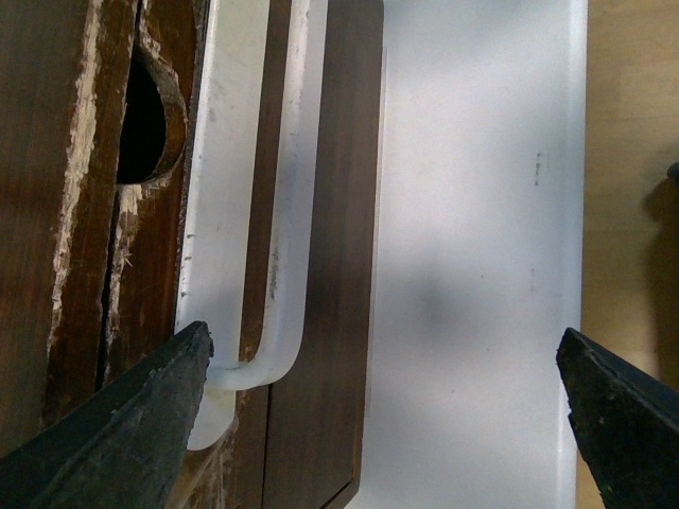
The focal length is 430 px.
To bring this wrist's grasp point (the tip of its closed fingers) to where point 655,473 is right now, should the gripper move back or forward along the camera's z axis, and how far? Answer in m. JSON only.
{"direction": "back", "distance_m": 0.029}

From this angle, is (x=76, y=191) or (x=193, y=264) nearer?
(x=76, y=191)

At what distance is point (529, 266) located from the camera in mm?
263

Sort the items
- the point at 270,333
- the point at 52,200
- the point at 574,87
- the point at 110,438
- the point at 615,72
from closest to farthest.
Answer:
the point at 110,438 → the point at 52,200 → the point at 270,333 → the point at 574,87 → the point at 615,72

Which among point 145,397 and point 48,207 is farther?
point 48,207

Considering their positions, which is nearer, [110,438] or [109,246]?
[110,438]

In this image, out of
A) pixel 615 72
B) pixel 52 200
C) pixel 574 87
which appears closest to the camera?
pixel 52 200

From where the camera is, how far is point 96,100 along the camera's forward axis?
0.365 feet

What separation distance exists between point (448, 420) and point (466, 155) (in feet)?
0.580

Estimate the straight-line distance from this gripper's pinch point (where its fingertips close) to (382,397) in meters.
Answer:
0.209

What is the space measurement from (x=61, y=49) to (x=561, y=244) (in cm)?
26.0

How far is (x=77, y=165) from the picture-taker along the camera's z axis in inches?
4.21

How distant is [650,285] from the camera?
2.883 feet

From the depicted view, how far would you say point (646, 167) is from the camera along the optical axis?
35.64 inches

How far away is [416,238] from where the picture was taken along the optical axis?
0.296m

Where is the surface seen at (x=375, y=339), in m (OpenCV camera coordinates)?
(0.025, 0.056, 0.302)

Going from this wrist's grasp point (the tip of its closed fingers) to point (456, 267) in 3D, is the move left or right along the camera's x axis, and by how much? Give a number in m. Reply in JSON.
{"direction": "right", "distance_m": 0.068}

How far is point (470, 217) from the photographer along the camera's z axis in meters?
0.282

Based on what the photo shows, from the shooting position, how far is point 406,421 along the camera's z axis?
0.941 ft

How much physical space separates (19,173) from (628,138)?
1116 mm

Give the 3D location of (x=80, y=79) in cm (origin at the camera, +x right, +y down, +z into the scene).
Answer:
(-6.7, -4.7, 10.8)

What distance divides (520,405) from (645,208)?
2.832 ft

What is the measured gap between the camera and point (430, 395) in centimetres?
28.2

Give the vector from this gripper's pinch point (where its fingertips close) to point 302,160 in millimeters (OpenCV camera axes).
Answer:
(-22, -51, 35)

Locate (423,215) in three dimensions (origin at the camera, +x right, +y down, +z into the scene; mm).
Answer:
(59, -31, 295)

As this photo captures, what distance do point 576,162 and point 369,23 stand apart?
6.65 inches

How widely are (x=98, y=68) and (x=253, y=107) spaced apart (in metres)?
0.061
